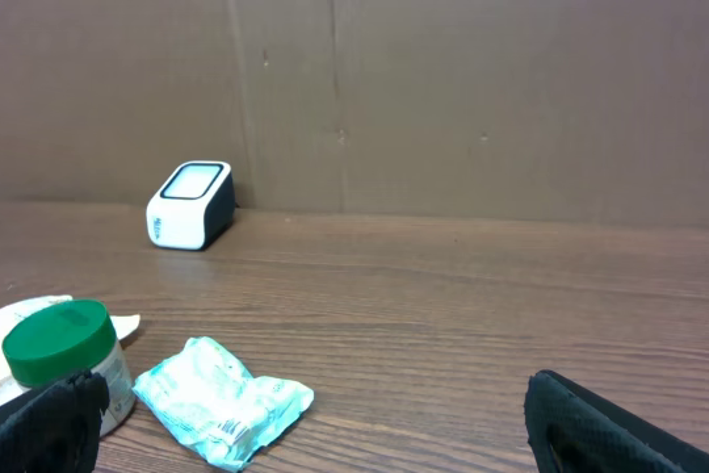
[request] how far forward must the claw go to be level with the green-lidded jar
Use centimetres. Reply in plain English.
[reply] That'd be 15.0 centimetres.
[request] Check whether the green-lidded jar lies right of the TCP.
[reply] no
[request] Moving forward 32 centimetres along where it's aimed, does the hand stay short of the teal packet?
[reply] no
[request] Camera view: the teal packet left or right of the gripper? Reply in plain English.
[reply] My answer: left.
